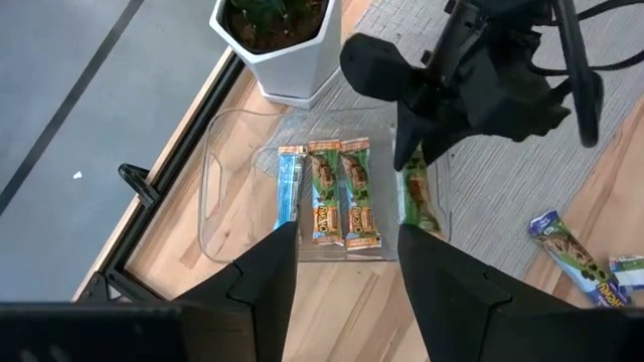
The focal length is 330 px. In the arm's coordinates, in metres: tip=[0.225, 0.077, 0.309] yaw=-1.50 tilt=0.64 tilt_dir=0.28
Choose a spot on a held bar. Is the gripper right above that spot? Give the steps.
Held bar: pixel (418, 196)
Going straight down, the gripper lands at: (372, 267)
Offset right in the image ≈ 0.050 m
Offset up in the image ≈ 0.066 m
Image right, in the arm's axes = (cos(yaw), sin(yaw)) = (cos(-1.50), sin(-1.50)) = (0.071, -0.997)
Image up, in the arm's axes = (-sin(yaw), cos(yaw)) = (0.997, 0.071)
Move = offset right * image right + offset up * image up = 0.050 * (0.071, -0.997) + 0.066 * (0.997, 0.071) = (0.069, -0.045) m
Target = tip + move = (0.225, 0.077) + (0.069, -0.045) = (0.294, 0.032) m
Length of the move = sqrt(0.069^2 + (-0.045)^2) = 0.082 m
Lined up (within 0.02 m)? 0.082 >= 0.02, so no
